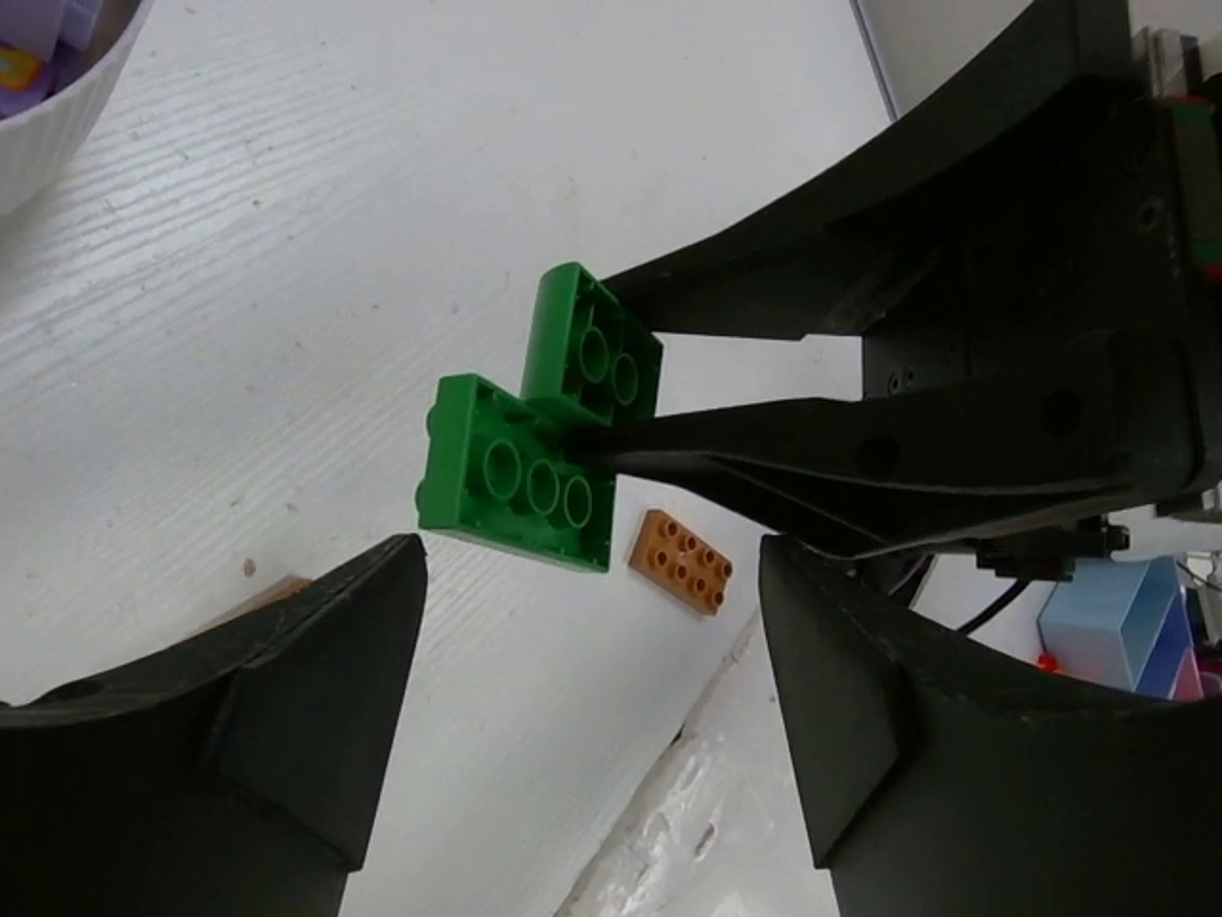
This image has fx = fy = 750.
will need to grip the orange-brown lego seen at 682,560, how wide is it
About 3.3 cm.
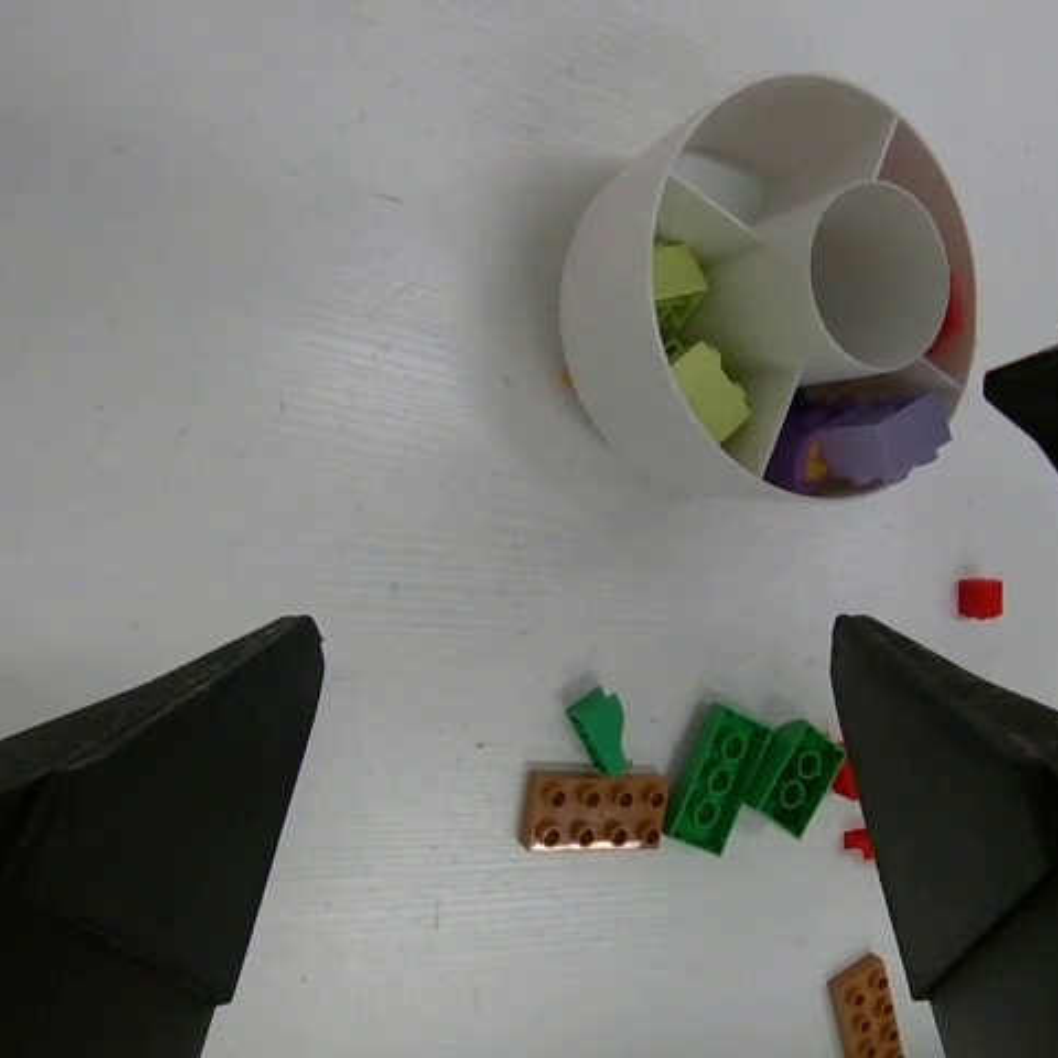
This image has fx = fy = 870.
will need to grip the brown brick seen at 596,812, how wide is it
About 3.2 cm.
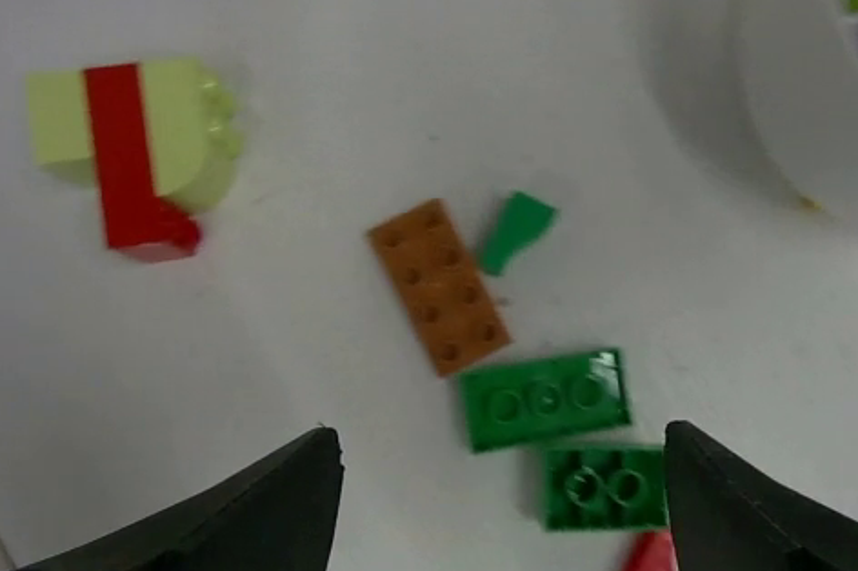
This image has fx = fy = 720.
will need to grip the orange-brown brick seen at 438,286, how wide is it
About 3.2 cm.
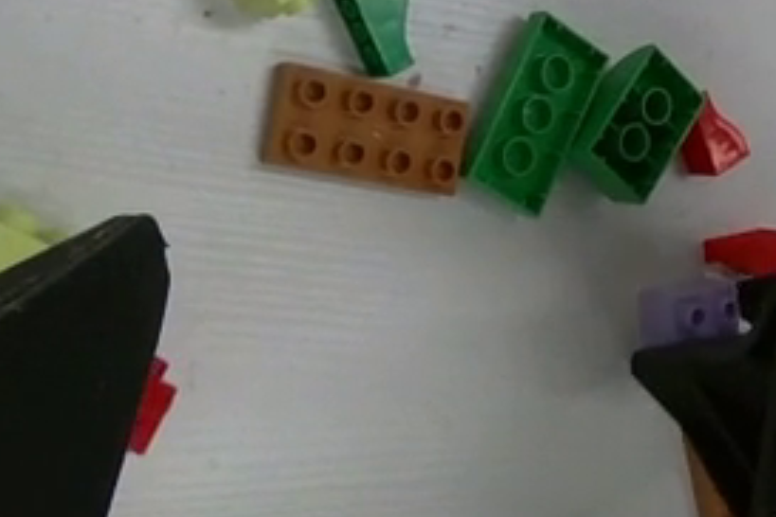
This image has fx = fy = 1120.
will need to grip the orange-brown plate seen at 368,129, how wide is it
About 3.2 cm.
